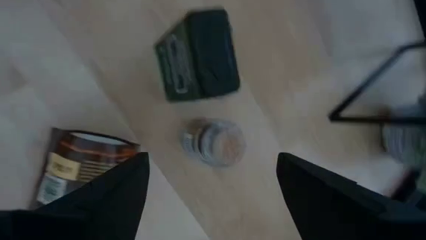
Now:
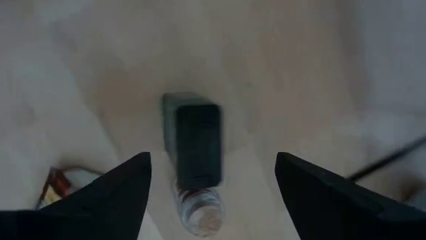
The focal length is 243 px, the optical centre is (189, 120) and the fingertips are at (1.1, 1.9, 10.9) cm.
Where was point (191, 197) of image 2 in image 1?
[207, 131]
